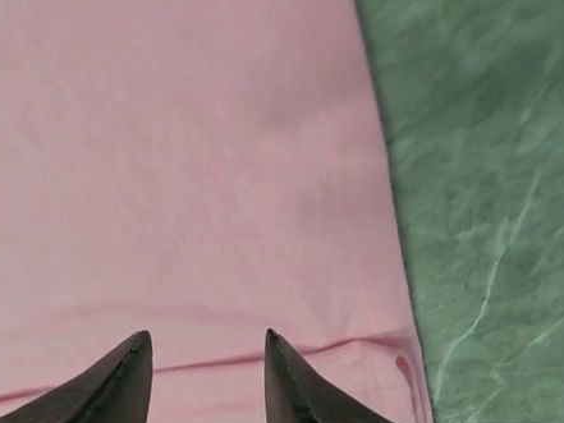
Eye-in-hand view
The Euclidean distance from the gripper fingertips to the pink cloth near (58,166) is 13.6 cm.
